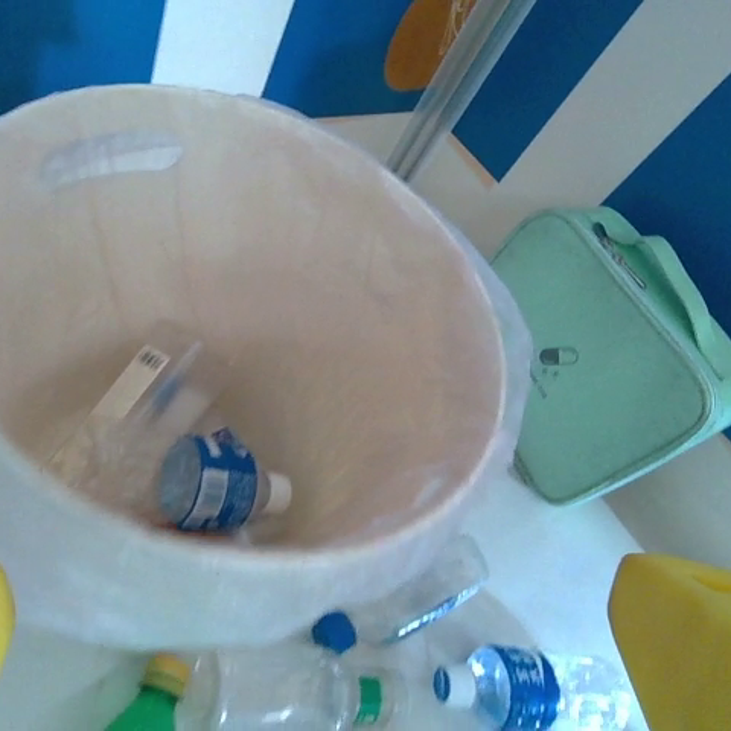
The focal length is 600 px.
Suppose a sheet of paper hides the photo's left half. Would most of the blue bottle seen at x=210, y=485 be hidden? yes
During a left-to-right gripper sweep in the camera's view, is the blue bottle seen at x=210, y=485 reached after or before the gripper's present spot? before
